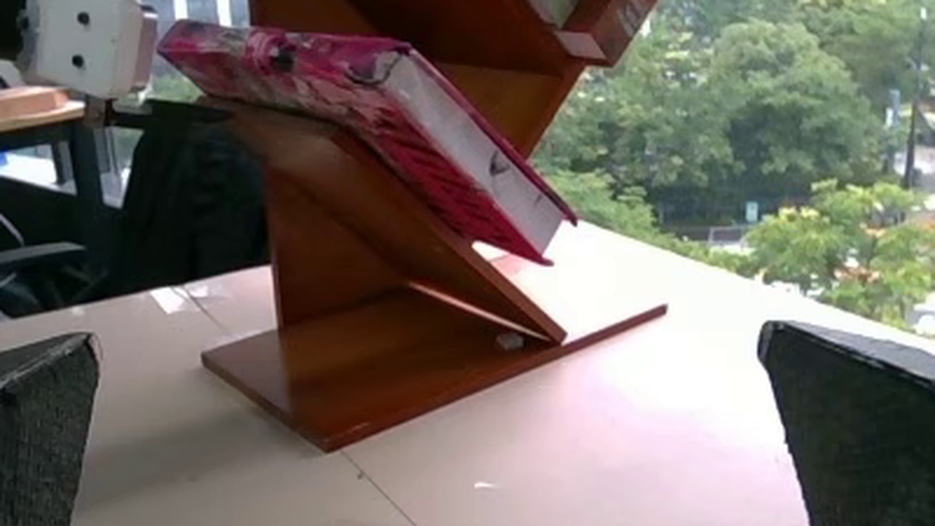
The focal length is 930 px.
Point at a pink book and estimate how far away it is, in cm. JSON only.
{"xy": [368, 132], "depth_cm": 44.3}
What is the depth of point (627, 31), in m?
0.551
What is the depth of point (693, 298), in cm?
66.5
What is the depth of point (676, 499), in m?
0.439
